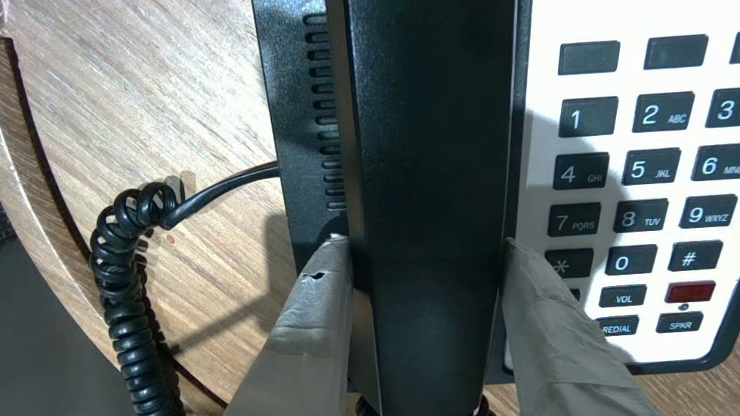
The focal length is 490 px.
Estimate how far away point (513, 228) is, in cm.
14.8
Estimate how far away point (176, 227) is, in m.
0.201
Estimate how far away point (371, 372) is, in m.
0.152
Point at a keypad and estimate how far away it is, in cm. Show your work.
Pixel: (663, 110)
Opposite edges: (636, 113), (691, 110)
Span in the image = sqrt((691 - 636)^2 + (113 - 110)^2) = 55 px
Physical span: about 1.5 cm
Distance from the camera = focal length * physical span / span in the image = 490 * 1.5 / 55 = 13.4 cm
